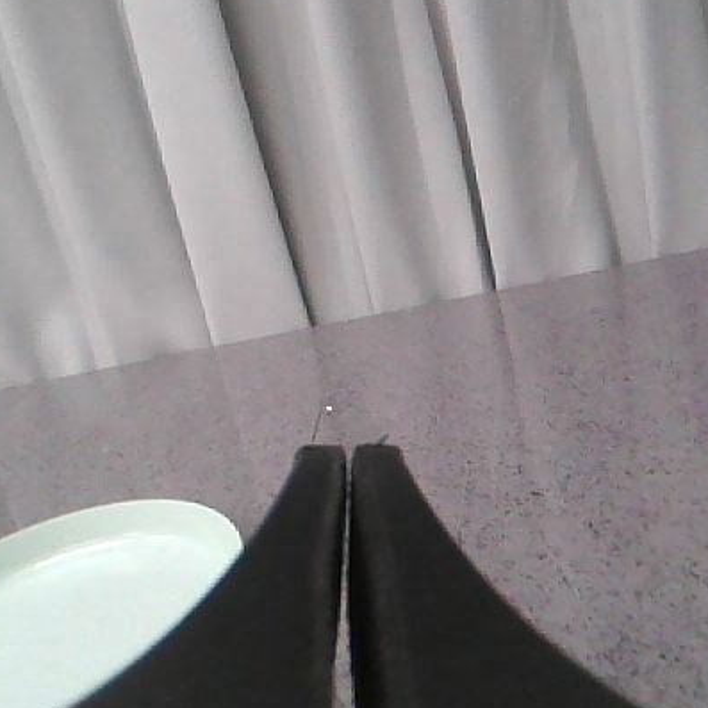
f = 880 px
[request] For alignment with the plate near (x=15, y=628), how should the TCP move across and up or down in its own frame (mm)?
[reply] 151 millimeters left / 227 millimeters down
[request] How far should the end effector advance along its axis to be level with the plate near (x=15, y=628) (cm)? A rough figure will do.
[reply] approx. 23 centimeters
